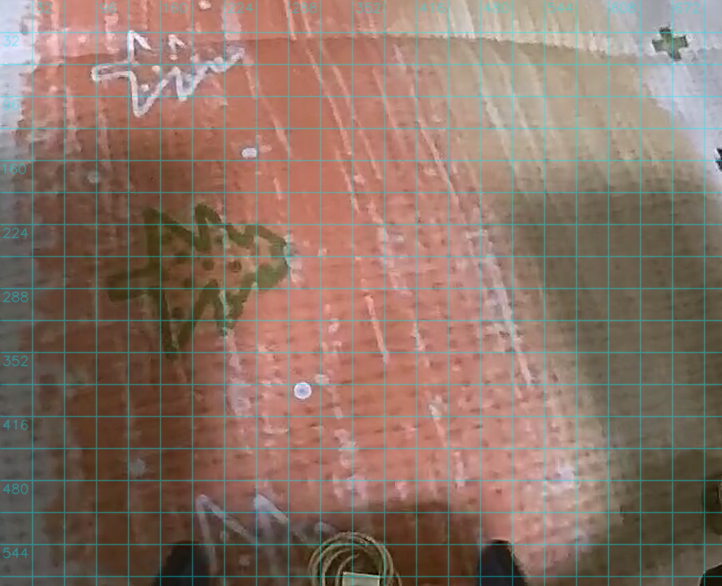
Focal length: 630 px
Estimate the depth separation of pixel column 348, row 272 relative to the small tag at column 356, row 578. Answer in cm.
2.9 cm

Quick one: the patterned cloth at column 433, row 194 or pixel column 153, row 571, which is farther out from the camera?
the patterned cloth at column 433, row 194

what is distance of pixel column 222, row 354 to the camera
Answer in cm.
13.3 cm

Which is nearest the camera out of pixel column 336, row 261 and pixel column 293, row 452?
pixel column 293, row 452

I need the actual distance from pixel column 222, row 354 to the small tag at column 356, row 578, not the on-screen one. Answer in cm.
5.6 cm

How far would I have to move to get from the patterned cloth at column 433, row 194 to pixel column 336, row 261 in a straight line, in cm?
3.4 cm

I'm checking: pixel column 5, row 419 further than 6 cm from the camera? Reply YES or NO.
YES

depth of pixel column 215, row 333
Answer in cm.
13.5 cm

